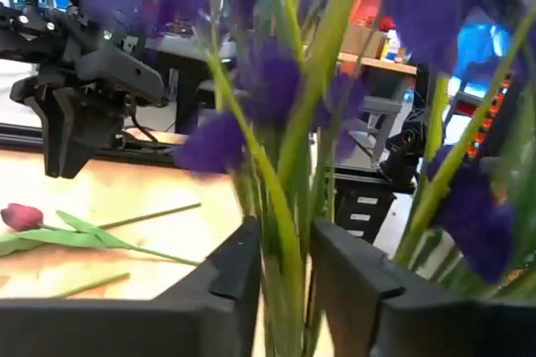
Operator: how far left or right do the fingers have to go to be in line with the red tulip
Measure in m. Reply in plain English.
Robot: 0.276 meters to the left to line up with the red tulip.
